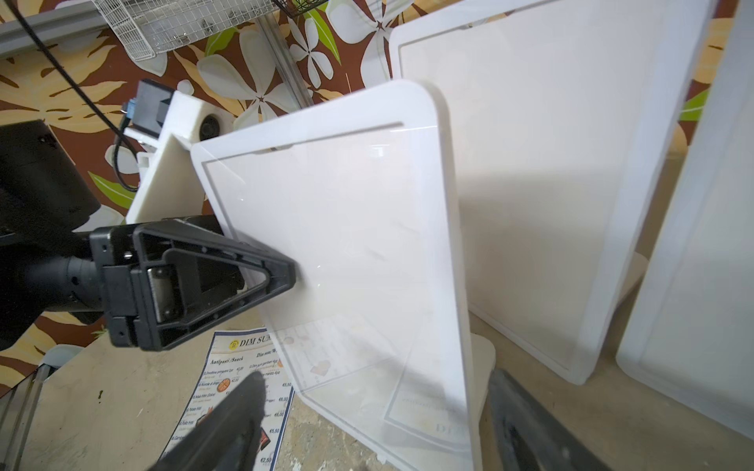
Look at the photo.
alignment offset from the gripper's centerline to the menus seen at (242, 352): left: 16.8 centimeters and down: 18.0 centimeters
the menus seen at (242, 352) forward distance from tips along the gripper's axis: 16.9 centimeters
